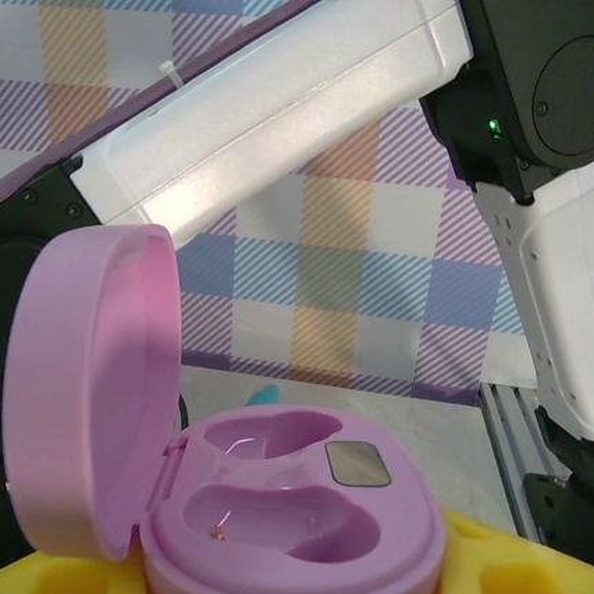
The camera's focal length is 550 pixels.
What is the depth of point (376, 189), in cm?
68.5
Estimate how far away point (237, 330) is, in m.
0.789
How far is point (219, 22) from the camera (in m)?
0.649
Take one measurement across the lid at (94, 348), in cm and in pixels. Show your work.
Actual size ~ 3.7 cm
Edge pixels: (79, 555), (103, 226)
Size in pixels = sqrt((103 - 79)**2 + (555 - 226)**2) = 330 px
